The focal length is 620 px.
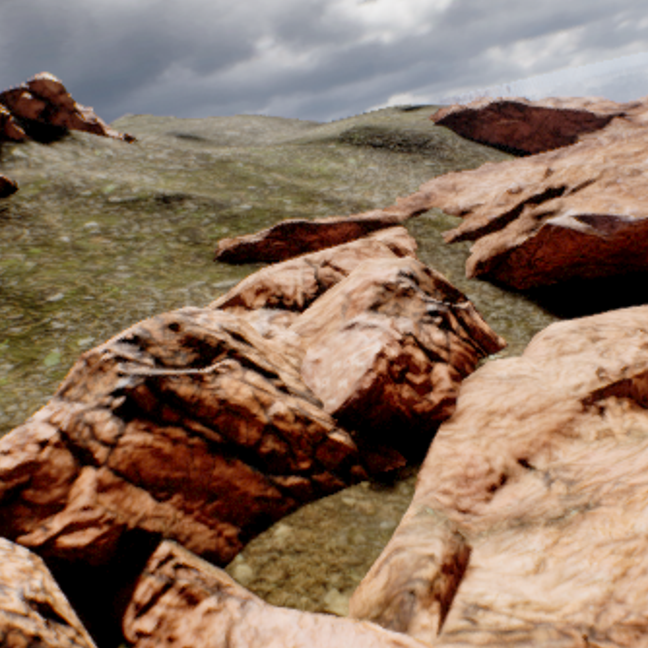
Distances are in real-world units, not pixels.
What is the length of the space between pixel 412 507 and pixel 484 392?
843 cm

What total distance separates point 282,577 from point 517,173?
5582cm

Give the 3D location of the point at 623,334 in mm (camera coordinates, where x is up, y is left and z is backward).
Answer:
(-656, -18394, -36171)

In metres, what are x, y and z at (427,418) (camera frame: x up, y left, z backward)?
(-5.02, -5.66, -32.75)

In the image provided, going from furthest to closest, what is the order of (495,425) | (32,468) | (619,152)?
(619,152) → (495,425) → (32,468)

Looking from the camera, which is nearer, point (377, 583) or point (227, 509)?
point (377, 583)

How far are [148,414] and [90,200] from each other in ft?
138

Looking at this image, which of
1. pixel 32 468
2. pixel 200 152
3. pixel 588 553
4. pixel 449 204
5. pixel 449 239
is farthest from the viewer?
pixel 200 152

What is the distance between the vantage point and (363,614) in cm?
2293

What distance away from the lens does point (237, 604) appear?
23453mm

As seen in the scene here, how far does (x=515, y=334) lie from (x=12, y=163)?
5520 cm

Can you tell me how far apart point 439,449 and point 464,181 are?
153 ft

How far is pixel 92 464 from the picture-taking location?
2652 cm

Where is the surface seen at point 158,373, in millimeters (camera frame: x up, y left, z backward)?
(-2251, 7401, -29376)

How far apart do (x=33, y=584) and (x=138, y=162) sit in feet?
203

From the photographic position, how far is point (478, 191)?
65898mm

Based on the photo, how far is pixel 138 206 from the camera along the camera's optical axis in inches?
2509

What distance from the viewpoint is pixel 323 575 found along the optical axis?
25.4m

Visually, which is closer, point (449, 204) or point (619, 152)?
point (449, 204)

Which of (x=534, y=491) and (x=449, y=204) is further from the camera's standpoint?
(x=449, y=204)

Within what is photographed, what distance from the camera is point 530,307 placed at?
45955 millimetres

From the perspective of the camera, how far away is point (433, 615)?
21.3m

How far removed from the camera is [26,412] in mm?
35704
